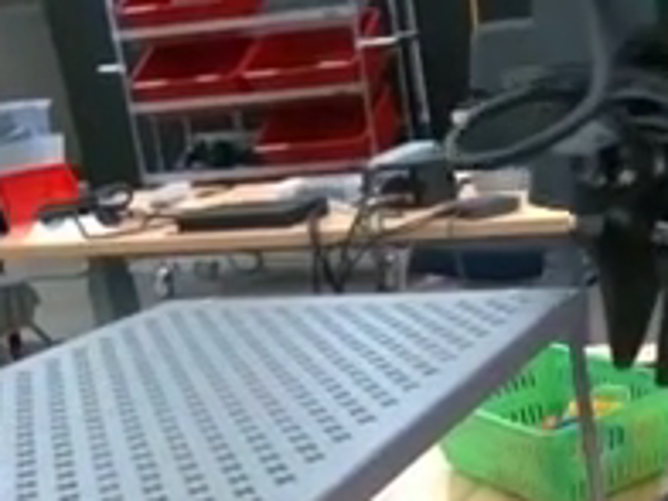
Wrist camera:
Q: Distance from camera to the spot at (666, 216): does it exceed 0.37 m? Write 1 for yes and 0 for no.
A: 1
